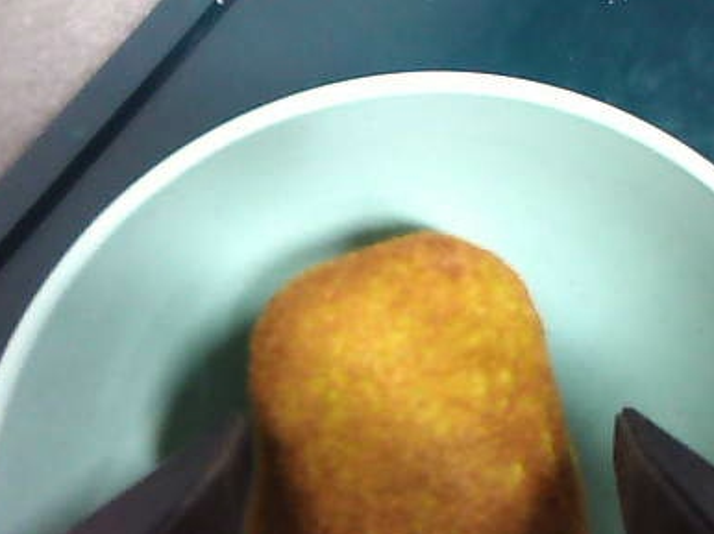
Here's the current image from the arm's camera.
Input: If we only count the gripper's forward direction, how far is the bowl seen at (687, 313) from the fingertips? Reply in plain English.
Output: To be level with the bowl, the gripper must still advance 2.0 centimetres.
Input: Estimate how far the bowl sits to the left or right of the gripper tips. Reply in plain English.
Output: The lateral move that lines the hand up with the bowl is 4.0 centimetres right.
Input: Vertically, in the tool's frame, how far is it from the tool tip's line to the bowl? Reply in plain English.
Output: From the hand camera's perspective, the bowl is offset from the gripper centerline by 1.1 centimetres up.
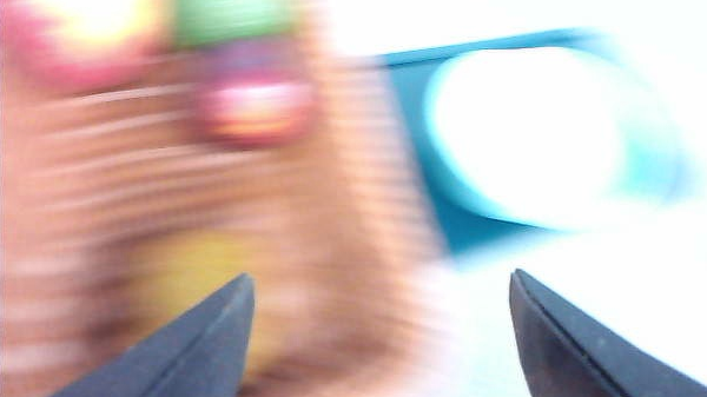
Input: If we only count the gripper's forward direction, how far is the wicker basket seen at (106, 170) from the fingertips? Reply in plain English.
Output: To be level with the wicker basket, the gripper must still advance 16.5 centimetres.
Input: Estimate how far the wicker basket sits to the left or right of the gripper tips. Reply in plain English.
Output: The lateral move that lines the hand up with the wicker basket is 15.1 centimetres left.
